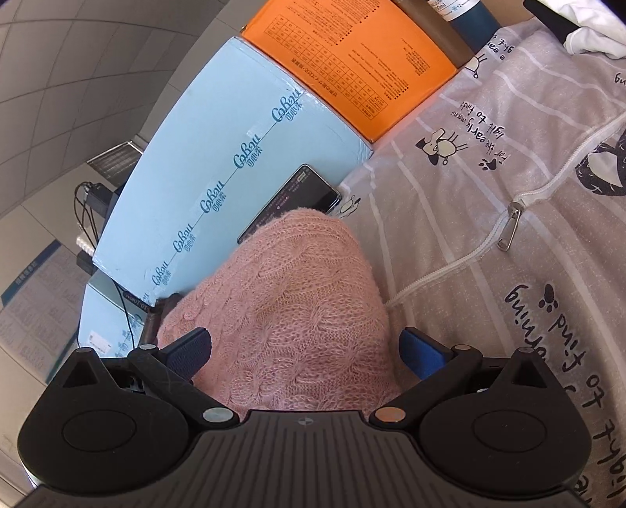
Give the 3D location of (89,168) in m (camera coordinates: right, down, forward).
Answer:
(-2.710, -1.072, 2.695)

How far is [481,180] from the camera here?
0.17 metres

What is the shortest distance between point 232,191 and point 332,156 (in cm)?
15.3

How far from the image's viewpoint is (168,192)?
0.40 meters

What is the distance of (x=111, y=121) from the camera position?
2.67m

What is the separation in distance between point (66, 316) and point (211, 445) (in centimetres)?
261.6

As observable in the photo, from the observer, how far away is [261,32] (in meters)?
0.35

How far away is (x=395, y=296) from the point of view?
17.7 cm

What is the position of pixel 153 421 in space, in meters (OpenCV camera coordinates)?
(-0.034, 0.036, 0.048)

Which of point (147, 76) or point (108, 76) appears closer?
point (108, 76)

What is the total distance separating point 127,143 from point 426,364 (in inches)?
186.02

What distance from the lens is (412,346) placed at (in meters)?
0.11

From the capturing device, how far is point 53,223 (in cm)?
200.0

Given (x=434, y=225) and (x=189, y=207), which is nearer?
(x=434, y=225)

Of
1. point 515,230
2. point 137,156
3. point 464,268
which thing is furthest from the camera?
point 137,156

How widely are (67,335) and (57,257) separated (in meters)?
0.77

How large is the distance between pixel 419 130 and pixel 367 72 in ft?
0.49

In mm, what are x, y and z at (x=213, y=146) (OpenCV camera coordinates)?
(-140, -153, 378)

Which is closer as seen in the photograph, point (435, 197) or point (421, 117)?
point (435, 197)

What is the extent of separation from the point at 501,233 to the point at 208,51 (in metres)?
4.27

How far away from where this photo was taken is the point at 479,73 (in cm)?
24.6

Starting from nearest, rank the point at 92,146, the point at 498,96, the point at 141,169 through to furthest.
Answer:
the point at 498,96 < the point at 141,169 < the point at 92,146

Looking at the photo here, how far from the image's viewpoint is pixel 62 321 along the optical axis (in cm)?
165.1
